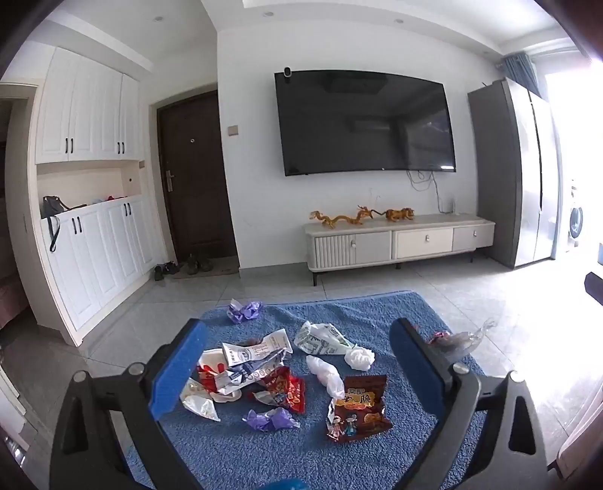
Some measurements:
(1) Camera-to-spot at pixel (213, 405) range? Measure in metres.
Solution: 0.30
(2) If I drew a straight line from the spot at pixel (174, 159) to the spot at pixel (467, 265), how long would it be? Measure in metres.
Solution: 3.23
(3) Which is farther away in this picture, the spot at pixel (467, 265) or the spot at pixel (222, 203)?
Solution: spot at pixel (222, 203)
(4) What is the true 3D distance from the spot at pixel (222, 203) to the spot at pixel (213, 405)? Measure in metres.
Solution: 2.32
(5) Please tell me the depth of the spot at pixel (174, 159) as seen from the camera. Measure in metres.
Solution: 2.24
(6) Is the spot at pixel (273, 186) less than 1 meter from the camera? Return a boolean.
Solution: False
